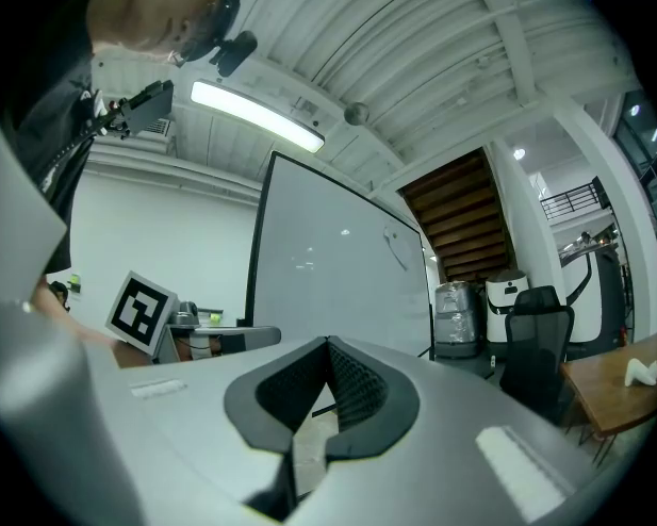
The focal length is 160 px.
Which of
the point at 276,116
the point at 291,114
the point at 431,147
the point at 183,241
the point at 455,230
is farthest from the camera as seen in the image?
the point at 455,230

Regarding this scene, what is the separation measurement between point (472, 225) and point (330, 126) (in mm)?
2388

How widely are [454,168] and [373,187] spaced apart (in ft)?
3.60

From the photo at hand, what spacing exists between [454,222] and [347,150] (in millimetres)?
1845

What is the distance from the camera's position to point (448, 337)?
5.915ft

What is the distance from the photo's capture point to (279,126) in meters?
1.01

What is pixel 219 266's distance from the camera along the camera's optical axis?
171.3cm

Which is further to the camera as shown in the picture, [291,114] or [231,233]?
[231,233]

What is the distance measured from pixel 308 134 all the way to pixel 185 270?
1.89 meters

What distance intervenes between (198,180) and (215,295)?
1344 mm

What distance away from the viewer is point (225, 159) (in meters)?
1.60

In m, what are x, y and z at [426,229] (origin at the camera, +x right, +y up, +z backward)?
(1.560, 0.527, -2.305)

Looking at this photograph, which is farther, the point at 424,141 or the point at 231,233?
the point at 231,233

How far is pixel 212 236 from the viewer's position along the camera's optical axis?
1716 mm

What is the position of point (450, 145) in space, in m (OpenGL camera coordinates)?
(1.236, 1.174, -1.158)

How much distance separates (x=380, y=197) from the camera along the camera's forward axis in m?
2.13

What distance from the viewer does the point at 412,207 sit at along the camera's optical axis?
2.14 m

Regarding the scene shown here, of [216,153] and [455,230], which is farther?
[455,230]

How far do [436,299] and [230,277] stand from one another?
2711 mm

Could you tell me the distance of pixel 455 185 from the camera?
5.460 ft

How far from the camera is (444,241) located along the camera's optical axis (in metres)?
2.26

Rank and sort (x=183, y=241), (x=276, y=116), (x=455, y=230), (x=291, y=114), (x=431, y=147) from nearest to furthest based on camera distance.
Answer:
(x=276, y=116) → (x=291, y=114) → (x=431, y=147) → (x=183, y=241) → (x=455, y=230)

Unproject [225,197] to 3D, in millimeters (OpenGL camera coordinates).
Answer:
(-1354, 853, -1803)
